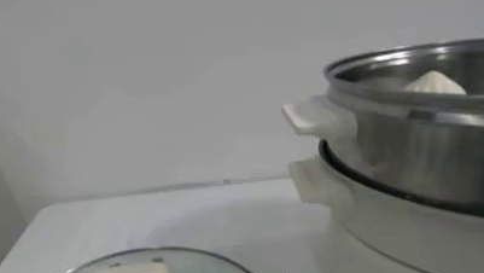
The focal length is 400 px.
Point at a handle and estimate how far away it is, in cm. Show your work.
Pixel: (318, 118)
Edge pixels: (285, 117), (355, 117)
Size in the image = 355 − 285 = 70 px
Physical size ≈ 5.9 cm
Distance from the camera = focal length × physical size ÷ size in the image = 400 × 5.9 ÷ 70 = 33.7 cm
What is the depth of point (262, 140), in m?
0.68
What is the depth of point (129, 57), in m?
0.62
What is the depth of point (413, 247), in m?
0.28
